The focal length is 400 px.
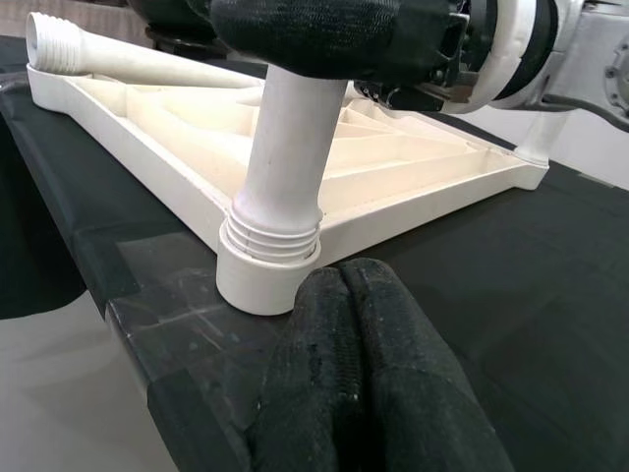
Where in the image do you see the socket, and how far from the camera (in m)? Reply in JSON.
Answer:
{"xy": [265, 279], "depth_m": 0.174}

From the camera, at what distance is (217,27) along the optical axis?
0.095 meters

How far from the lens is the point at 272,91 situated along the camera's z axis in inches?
5.22

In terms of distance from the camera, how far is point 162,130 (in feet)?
0.964

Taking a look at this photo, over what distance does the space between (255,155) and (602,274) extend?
1.046 feet

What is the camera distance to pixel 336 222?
215mm

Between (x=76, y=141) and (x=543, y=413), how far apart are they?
0.355m

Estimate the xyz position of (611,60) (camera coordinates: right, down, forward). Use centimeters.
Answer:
(12.1, -7.6, 16.6)

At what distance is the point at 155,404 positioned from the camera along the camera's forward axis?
0.436 feet

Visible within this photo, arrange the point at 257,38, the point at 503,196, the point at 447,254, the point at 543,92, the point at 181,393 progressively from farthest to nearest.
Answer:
1. the point at 503,196
2. the point at 447,254
3. the point at 543,92
4. the point at 181,393
5. the point at 257,38

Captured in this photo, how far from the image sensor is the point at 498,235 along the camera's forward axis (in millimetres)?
344

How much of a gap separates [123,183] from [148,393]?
0.555 ft

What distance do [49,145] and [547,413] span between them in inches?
13.60

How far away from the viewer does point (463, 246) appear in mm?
294

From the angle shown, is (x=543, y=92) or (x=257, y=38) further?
(x=543, y=92)

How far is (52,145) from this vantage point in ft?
0.915

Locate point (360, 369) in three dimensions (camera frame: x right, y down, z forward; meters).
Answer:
(0.006, 0.020, 0.062)

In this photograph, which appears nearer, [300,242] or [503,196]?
[300,242]
